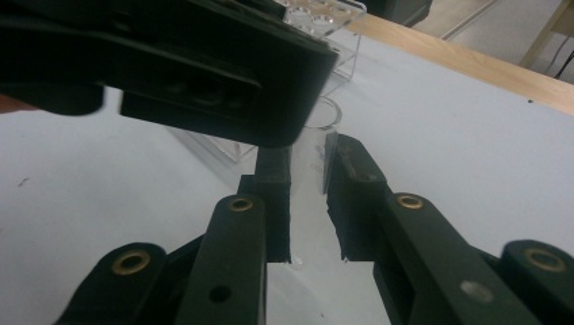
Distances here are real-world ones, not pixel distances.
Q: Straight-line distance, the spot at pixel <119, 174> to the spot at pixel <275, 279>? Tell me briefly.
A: About 0.145 meters apart.
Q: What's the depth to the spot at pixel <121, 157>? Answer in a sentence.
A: It's roughly 0.235 meters from the lens.
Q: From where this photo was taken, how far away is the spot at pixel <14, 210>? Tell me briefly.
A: 0.203 meters, roughly.
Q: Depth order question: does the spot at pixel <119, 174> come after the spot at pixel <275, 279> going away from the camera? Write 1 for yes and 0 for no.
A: 1
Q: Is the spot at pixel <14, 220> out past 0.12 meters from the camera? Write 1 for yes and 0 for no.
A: 1
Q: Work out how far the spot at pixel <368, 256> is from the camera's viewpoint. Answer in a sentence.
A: I'd estimate 0.084 meters.
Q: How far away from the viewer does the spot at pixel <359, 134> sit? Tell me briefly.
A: Around 0.251 meters.
